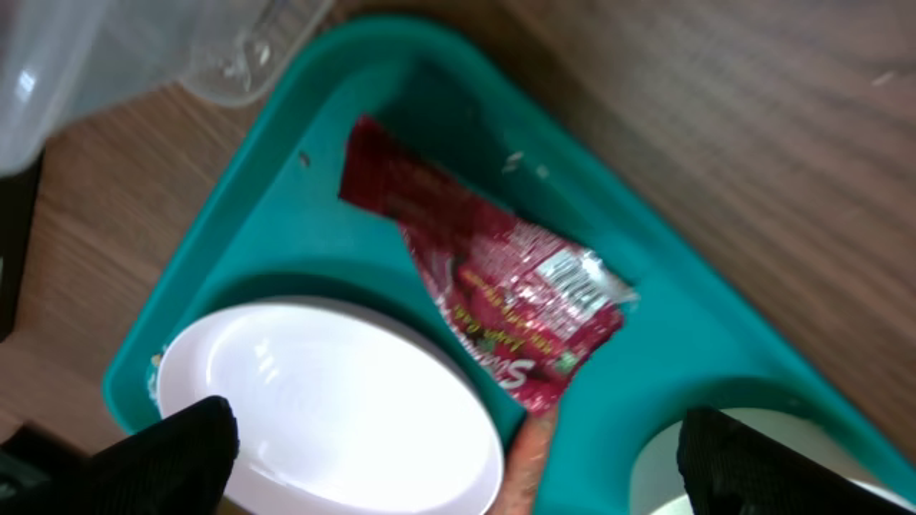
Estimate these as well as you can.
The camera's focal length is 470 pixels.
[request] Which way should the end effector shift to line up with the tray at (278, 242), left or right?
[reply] To grasp the tray, the jaws have to slide left.
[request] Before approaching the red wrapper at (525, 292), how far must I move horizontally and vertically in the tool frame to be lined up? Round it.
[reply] Aligning the claw with the red wrapper at (525, 292) in gripper coordinates takes 1 inch to the right and 1 inch down.
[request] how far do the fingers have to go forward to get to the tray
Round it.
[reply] The tray lies ahead of the gripper tips, along the gripper axis, by 5 inches.
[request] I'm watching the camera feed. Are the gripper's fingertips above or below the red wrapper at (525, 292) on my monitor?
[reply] The gripper's fingertips appear below the red wrapper at (525, 292) in the image.
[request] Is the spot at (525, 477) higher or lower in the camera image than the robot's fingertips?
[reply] In the camera image, the spot at (525, 477) appears lower than the robot's fingertips.
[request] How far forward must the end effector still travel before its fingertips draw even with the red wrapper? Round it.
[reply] Only counting the approach direction, the red wrapper is forward of the fingertip plane by 4 inches.
